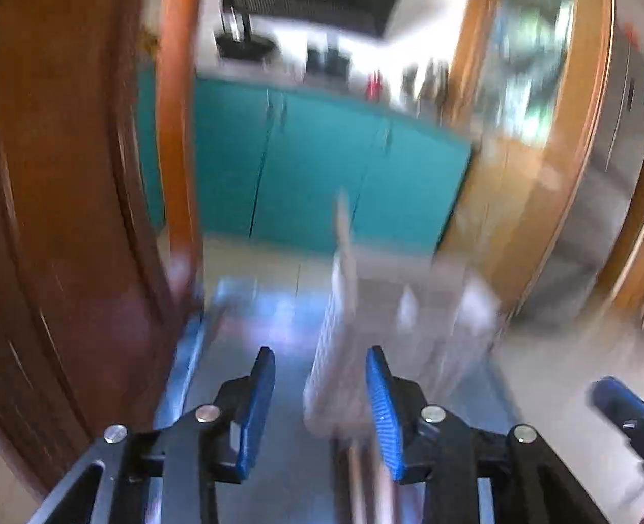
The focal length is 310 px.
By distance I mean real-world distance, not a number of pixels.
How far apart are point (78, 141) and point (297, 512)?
0.296 m

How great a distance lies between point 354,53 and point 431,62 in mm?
407

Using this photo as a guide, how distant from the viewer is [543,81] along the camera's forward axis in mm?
772

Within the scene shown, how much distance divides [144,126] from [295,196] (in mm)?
674

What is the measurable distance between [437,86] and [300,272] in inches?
46.53

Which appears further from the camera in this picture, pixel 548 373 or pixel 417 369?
pixel 548 373

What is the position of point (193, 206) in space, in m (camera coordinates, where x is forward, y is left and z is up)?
(0.301, 0.132, 0.058)

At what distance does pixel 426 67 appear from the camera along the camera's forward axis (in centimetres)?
133.3

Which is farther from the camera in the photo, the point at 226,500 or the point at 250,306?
the point at 250,306

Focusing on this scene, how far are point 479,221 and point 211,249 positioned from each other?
1132mm

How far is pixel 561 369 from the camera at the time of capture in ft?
3.917

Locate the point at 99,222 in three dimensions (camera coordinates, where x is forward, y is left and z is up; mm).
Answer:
(143, 125, 24)

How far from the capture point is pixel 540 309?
1.384 meters

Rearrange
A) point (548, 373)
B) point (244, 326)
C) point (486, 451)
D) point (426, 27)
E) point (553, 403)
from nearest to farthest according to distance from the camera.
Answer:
1. point (486, 451)
2. point (244, 326)
3. point (553, 403)
4. point (548, 373)
5. point (426, 27)

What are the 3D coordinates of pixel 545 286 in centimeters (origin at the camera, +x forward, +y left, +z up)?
(131.6, -115.2, -11.3)

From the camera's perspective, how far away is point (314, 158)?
1213mm

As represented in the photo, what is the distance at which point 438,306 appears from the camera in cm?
28.8

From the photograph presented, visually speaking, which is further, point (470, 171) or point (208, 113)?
point (470, 171)

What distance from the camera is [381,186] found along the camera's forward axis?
1.279m

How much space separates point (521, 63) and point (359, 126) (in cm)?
76.5

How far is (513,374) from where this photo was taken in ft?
3.608

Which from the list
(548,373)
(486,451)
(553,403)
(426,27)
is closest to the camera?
(486,451)

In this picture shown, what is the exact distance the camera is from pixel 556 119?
71.8cm
